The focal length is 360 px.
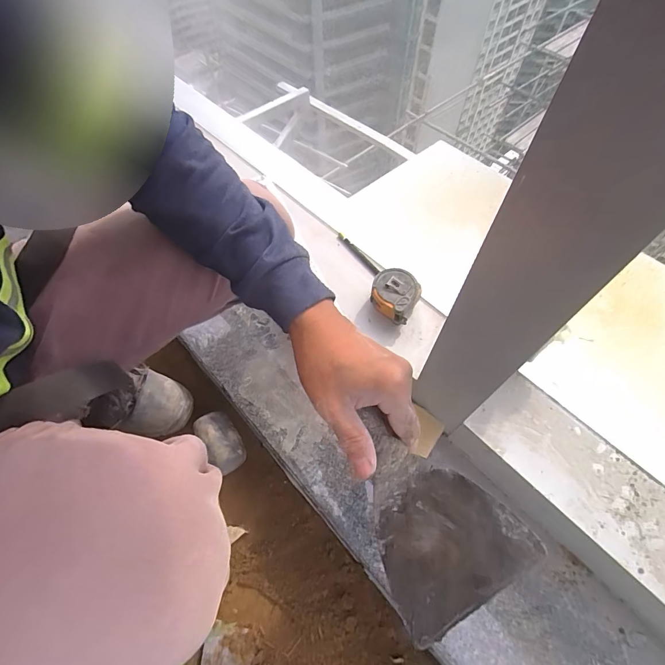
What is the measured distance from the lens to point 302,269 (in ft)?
0.935

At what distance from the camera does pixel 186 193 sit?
28.0 cm

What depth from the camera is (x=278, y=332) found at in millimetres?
648

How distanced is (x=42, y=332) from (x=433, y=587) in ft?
1.301

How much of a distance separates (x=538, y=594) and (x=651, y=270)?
5.828ft

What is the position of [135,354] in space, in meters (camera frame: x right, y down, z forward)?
(-0.216, 0.024, 0.398)

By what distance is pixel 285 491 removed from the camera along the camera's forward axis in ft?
1.980

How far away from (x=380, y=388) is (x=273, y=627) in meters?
0.475

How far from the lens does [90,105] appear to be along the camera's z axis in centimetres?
29.2

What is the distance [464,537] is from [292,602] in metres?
0.422

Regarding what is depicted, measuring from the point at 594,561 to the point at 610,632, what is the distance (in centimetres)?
7.2

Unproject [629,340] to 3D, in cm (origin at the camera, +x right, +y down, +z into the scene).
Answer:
(145.6, 4.1, 178.0)

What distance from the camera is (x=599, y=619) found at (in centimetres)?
43.9

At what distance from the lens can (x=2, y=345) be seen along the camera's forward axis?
0.243 m

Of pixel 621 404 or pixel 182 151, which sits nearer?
pixel 182 151

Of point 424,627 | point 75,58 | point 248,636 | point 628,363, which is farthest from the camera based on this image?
point 628,363

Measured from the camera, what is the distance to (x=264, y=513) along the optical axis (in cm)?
58.7

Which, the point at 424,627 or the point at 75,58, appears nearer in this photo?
the point at 424,627

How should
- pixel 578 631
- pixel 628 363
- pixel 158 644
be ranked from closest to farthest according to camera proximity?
pixel 158 644, pixel 578 631, pixel 628 363

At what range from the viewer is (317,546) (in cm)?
56.6

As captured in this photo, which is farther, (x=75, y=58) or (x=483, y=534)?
(x=75, y=58)

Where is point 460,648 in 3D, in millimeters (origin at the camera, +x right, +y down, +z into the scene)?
(150, 370, 426)

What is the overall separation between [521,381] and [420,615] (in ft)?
1.230
